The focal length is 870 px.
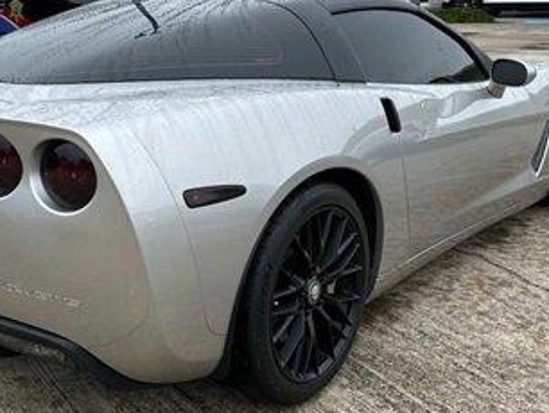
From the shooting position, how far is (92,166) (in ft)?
7.13

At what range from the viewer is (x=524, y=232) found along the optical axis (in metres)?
4.71

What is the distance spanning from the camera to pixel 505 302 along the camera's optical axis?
3.76 meters

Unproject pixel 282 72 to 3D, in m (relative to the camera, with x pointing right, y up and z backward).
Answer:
(0.03, 0.46, -2.97)

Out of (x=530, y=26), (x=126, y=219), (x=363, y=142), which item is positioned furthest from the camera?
(x=530, y=26)

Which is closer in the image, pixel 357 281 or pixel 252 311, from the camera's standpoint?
pixel 252 311

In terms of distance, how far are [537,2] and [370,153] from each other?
22401 millimetres

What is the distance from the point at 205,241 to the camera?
7.56ft

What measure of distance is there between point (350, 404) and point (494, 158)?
1.56 meters

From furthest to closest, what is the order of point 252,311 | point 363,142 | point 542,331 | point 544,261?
point 544,261, point 542,331, point 363,142, point 252,311

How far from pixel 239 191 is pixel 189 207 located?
0.64 ft

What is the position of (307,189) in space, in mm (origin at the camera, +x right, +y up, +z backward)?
(100, 54, -2698)

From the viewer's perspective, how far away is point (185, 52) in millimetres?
2890

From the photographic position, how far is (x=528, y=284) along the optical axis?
3.97 metres

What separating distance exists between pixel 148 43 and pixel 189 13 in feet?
1.16

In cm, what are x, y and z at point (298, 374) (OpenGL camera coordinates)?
(7, -53, -280)

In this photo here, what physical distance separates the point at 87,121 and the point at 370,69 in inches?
56.0

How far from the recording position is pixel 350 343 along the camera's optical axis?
304cm

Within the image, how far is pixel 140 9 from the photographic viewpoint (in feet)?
10.9

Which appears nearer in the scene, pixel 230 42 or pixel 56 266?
pixel 56 266

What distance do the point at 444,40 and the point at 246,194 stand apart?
191 cm

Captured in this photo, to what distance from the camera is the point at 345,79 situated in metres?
3.12

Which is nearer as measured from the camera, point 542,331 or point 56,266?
point 56,266
